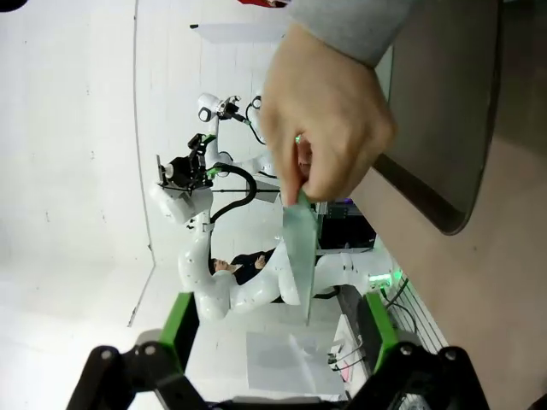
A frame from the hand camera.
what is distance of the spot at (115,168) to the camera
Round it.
3.1 meters
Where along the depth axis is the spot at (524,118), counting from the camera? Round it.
0.3 meters
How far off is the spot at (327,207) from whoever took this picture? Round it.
2.0 meters
